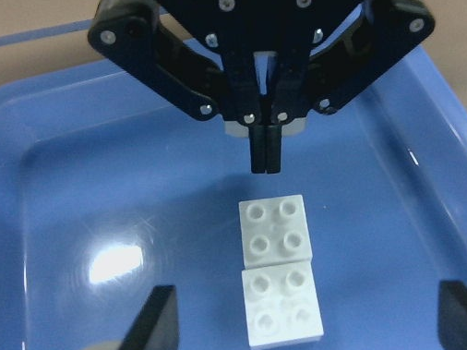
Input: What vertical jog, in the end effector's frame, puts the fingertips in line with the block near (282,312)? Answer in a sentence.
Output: The block near (282,312) is 2.4 centimetres down.
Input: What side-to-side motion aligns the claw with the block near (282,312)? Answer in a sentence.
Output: It's 0.8 centimetres left.
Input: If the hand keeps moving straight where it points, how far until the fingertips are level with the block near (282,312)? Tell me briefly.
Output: Still 2.9 centimetres.
